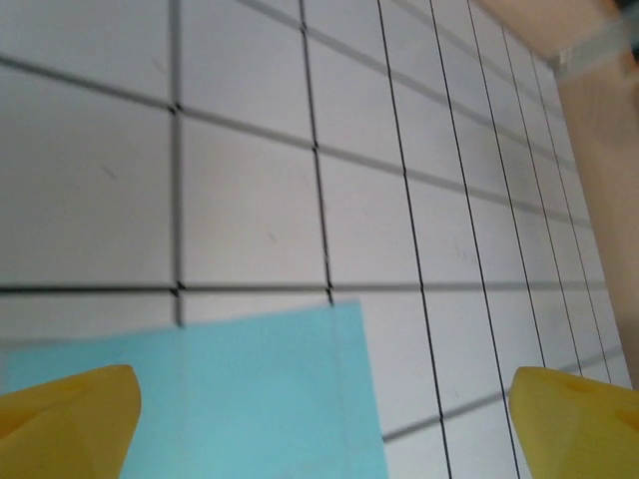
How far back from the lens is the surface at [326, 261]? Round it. 26 cm
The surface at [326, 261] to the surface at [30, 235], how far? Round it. 16 cm
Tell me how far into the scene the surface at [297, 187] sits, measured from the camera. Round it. 26 cm
